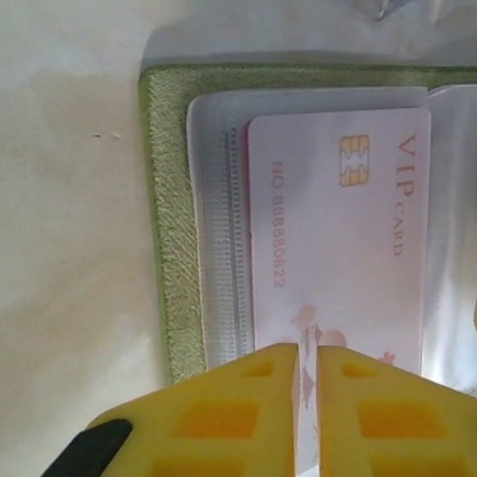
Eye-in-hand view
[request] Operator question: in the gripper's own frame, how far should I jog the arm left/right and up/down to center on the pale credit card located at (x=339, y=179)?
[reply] Right 0.7 centimeters and up 2.4 centimeters
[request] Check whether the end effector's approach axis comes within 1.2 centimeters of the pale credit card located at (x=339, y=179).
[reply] No
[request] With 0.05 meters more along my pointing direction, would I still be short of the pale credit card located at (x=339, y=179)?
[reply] No
